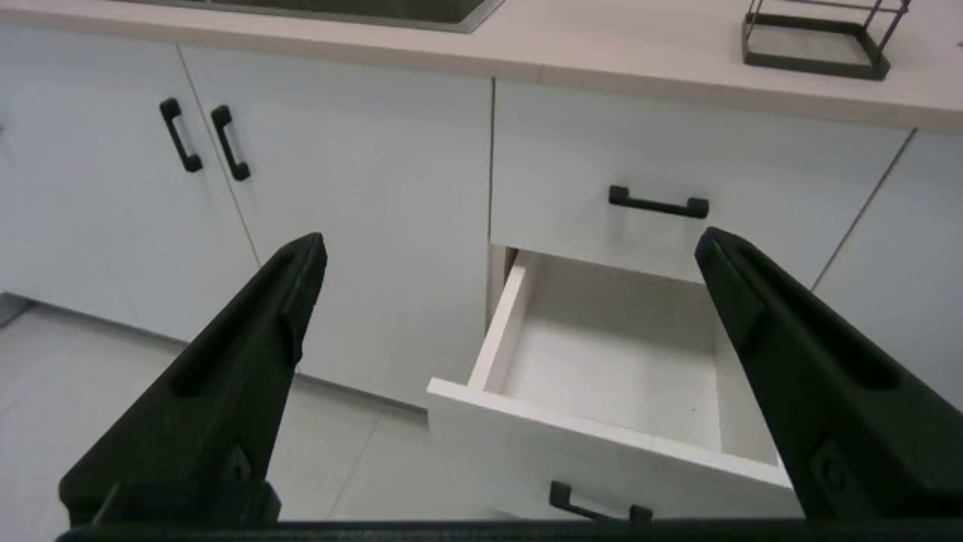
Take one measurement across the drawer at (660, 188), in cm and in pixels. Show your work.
True span ≈ 37.1 cm
Opposite edges: (493, 168), (856, 212)
Span in the image = √((856 - 493)² + (212 - 168)²) = 366 px
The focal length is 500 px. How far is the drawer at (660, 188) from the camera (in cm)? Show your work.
Depth = focal length × true span / span in the image = 500 × 37.1 / 366 = 50.7 cm
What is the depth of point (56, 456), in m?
0.965
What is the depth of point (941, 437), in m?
0.071
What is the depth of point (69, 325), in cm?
116.7
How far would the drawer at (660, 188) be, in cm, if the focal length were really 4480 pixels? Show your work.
Depth = focal length × true span / span in the image = 4480 × 37.1 / 366 = 454.1 cm
